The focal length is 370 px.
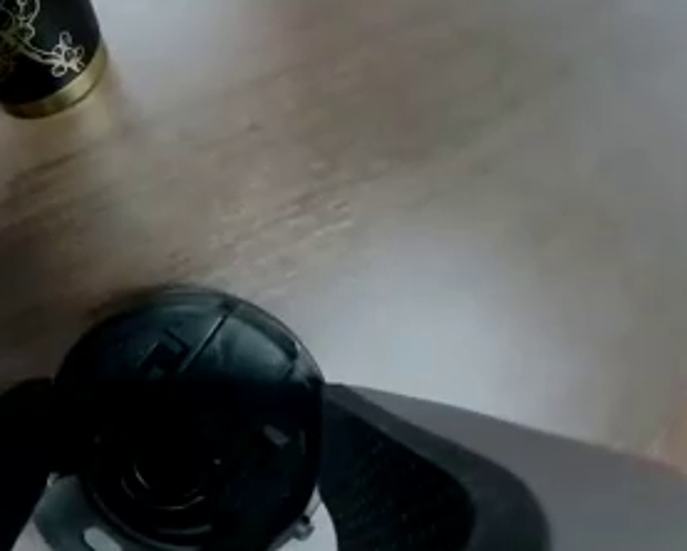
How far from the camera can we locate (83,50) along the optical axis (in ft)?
0.371

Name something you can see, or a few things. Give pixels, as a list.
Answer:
- round black lid (189, 438)

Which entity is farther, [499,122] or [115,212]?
[499,122]

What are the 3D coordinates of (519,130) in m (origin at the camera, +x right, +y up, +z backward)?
(0.090, 0.066, -0.183)

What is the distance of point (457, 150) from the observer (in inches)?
6.68

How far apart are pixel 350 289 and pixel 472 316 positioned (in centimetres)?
5.2

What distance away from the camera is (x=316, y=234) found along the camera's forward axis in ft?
0.476

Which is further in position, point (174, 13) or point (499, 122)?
point (499, 122)

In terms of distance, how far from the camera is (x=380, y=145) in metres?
0.156

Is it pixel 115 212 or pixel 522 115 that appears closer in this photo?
pixel 115 212

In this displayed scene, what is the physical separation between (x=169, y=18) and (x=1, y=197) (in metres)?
0.121

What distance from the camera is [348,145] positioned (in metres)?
0.152

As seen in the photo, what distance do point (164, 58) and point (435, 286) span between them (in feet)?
0.502

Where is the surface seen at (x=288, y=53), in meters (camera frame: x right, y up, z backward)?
(-0.019, 0.101, -0.153)

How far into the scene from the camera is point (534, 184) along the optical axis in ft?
0.588

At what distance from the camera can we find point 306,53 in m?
0.155

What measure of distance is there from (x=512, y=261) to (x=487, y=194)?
0.030 meters

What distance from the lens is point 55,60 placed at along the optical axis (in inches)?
4.13
